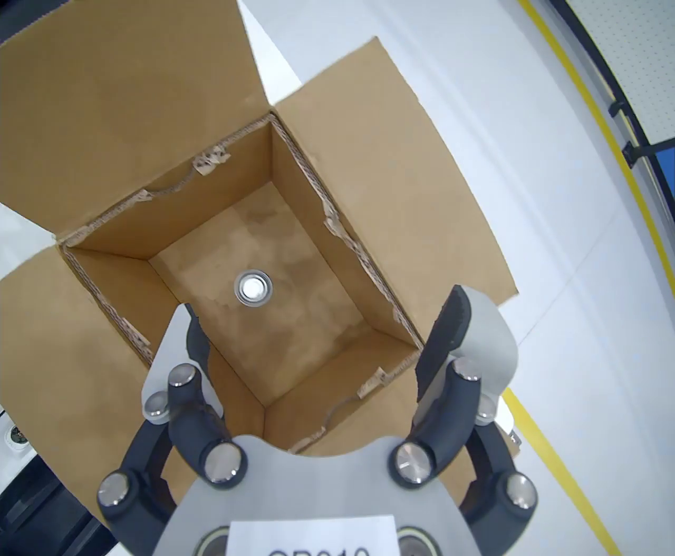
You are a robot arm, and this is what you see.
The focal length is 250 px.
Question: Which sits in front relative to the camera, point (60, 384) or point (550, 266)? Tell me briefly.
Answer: Point (60, 384), it seems.

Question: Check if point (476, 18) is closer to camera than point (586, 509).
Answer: Yes

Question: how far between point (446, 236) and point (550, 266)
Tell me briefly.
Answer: 142.4 centimetres or so.

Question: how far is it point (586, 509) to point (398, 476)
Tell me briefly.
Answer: About 244.0 centimetres, straight-line.

